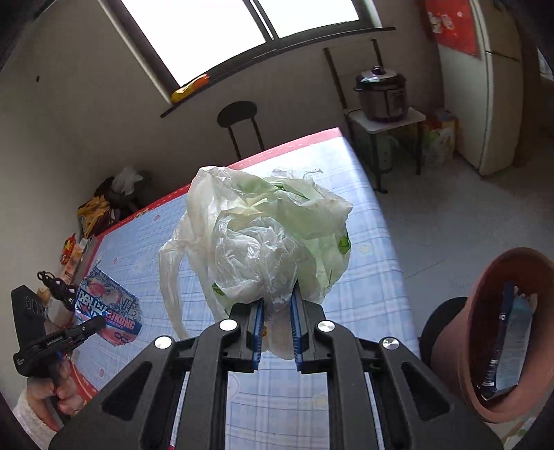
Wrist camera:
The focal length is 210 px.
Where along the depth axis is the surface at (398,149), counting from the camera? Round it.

129 centimeters

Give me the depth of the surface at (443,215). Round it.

92 centimeters

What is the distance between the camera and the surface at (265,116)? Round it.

118 centimeters

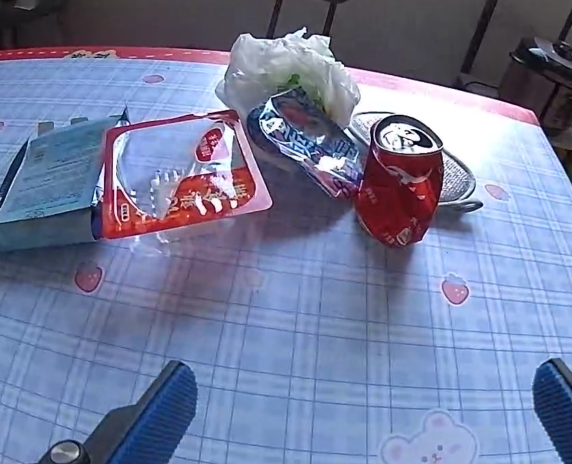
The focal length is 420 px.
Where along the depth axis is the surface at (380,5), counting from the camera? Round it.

122 centimeters

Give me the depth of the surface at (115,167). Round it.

33 centimeters

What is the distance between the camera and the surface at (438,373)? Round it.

27 centimeters

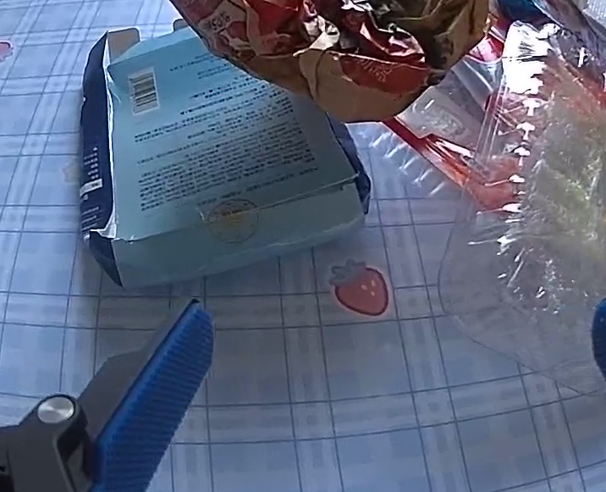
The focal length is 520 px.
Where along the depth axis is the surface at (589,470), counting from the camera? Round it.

19 centimeters

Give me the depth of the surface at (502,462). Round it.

20 centimeters

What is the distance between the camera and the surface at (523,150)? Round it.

20 centimeters

